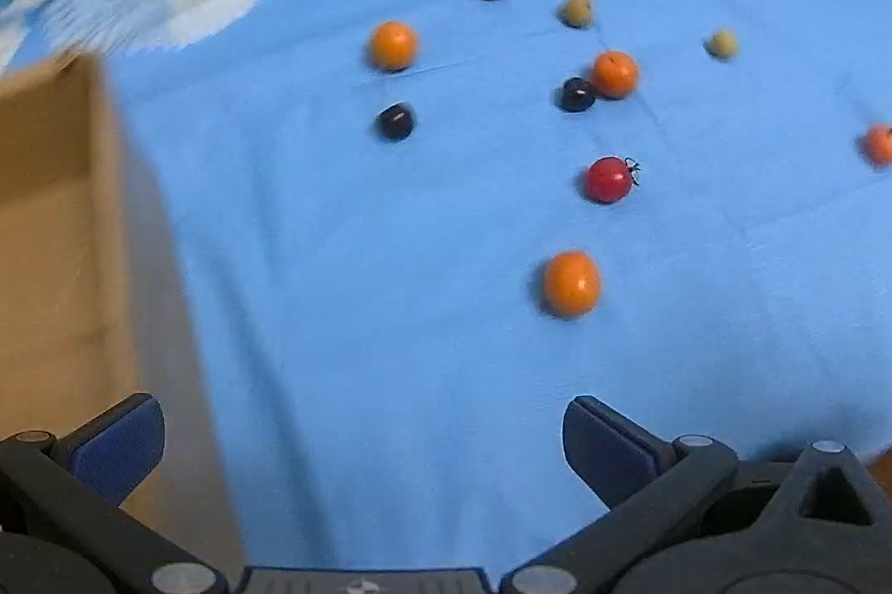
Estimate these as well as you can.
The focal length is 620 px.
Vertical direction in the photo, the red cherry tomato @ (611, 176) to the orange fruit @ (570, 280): down.
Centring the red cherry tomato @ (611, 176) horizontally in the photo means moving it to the left.
